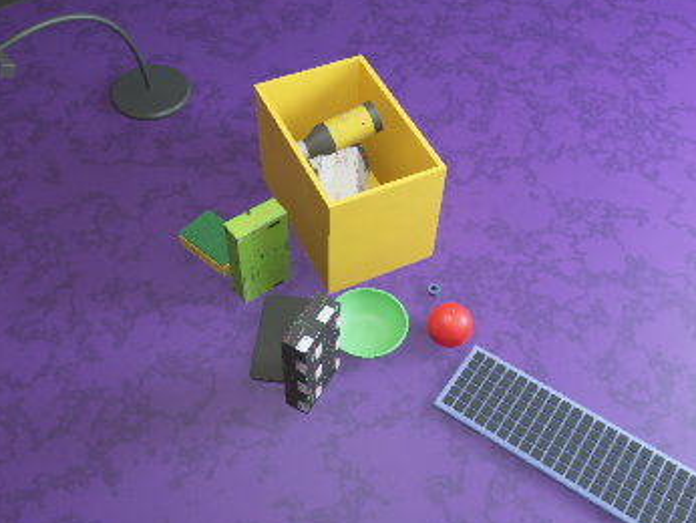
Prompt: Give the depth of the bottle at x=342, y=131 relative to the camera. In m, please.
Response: 1.34 metres

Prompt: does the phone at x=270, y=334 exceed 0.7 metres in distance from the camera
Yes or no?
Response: Yes

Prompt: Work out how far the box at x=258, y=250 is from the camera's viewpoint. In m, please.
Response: 1.29 metres

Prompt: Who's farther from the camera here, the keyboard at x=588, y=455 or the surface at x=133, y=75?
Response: The surface at x=133, y=75

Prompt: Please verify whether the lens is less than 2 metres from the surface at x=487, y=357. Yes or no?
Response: Yes

